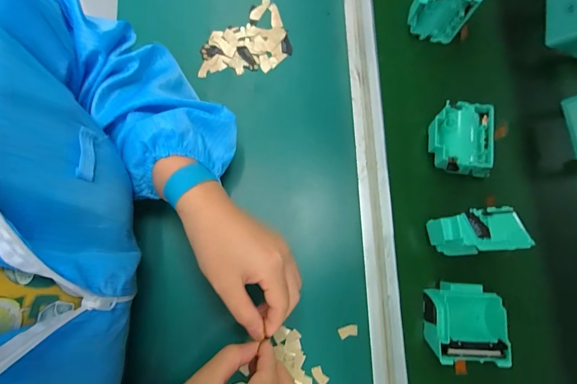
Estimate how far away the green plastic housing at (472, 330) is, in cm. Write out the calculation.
Edges: (423, 326), (508, 326)
Physical size ≈ 9.2 cm
Size in the image = 508 - 423 = 85 px
Focal length ≈ 350 px
Distance from the camera = focal length * physical size / size in the image = 350 * 9.2 / 85 = 37.9 cm
